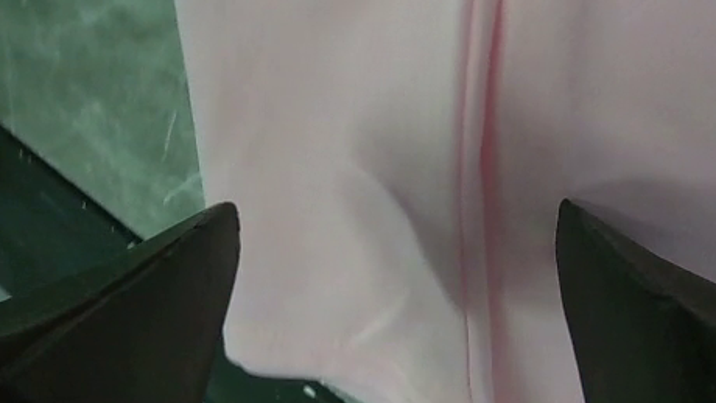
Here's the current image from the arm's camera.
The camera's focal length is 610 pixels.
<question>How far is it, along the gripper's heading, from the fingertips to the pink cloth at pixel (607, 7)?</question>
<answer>The pink cloth at pixel (607, 7) lies ahead of the gripper tips, along the gripper axis, by 0.021 meters.</answer>
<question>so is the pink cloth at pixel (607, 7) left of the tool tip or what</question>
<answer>No</answer>
